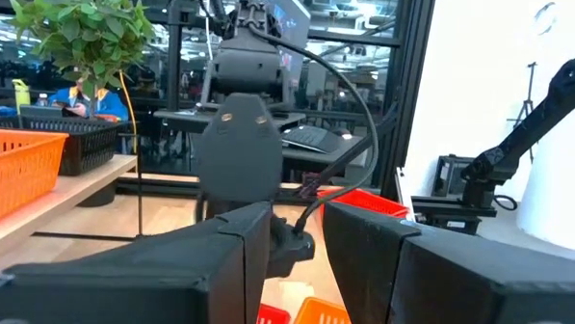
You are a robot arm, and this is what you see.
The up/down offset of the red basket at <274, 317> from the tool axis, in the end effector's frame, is 0.192 m down.
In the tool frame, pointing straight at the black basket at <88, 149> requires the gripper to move down.
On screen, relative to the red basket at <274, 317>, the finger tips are higher.
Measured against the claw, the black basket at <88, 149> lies left.
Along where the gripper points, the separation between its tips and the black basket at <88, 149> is 0.254 m.
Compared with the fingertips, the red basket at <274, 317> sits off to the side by 0.006 m left.
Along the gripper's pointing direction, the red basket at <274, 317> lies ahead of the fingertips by 0.138 m.
